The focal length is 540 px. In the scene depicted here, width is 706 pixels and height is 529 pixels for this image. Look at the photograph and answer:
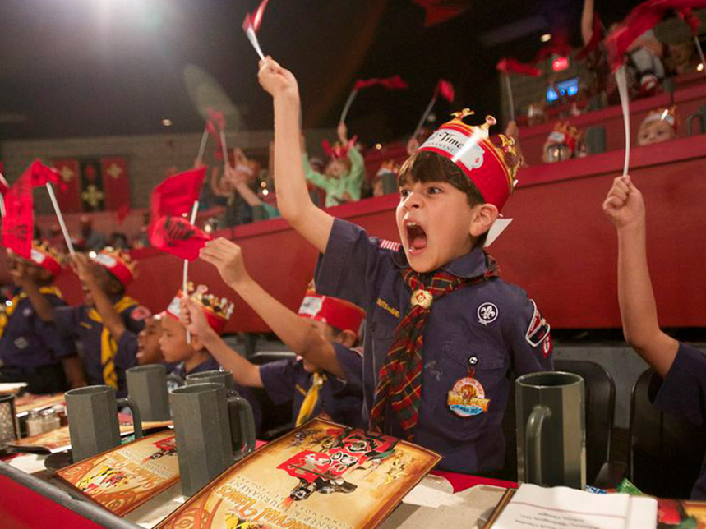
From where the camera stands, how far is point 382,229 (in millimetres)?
2784

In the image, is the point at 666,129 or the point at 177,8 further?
the point at 177,8

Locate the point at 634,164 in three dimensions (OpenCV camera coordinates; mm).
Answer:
(1052, -374, 1980)

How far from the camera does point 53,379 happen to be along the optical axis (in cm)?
361

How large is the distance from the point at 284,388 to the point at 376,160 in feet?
20.0

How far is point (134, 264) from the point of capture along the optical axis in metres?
3.54

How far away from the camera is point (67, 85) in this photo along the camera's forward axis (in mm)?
7598

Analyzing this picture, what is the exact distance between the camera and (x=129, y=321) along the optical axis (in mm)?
3329

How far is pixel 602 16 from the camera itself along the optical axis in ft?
22.8

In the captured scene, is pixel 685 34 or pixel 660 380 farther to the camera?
pixel 685 34

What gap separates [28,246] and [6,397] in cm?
91

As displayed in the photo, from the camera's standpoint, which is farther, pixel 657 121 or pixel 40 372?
pixel 40 372

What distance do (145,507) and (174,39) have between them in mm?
5987

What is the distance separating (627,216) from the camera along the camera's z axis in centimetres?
115

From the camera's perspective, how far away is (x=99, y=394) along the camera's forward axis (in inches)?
40.6

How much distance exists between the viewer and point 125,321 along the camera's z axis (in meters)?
3.33

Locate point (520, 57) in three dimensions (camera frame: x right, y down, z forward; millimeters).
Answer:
(2598, -3213, 8259)

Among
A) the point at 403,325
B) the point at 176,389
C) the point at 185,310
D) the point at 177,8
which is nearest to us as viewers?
the point at 176,389

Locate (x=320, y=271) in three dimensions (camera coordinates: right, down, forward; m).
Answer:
(-0.07, 0.02, 1.22)

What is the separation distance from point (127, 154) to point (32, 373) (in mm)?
9053

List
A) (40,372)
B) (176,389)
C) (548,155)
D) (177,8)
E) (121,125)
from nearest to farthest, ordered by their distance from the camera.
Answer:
(176,389), (548,155), (40,372), (177,8), (121,125)

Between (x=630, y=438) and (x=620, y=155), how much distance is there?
1.13 metres

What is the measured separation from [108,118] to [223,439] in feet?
32.6
